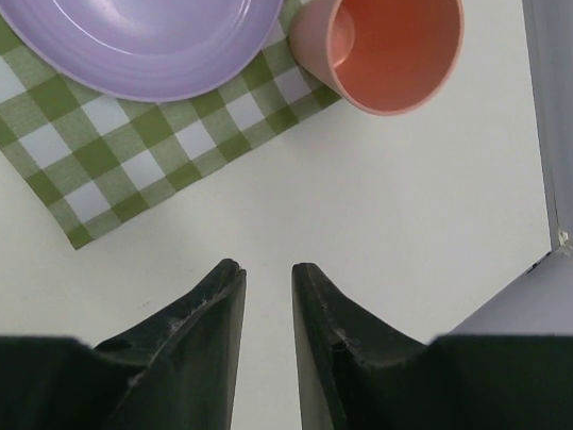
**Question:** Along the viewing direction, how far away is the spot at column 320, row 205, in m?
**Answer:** Approx. 0.413 m

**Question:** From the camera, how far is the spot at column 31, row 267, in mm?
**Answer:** Approx. 316 mm

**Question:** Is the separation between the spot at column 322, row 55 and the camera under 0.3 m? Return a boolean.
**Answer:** True

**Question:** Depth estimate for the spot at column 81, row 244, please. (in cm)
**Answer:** Approx. 31.0 cm

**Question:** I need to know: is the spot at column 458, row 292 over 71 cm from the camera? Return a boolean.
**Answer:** False

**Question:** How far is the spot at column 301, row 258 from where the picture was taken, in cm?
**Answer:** Approx. 42.4 cm

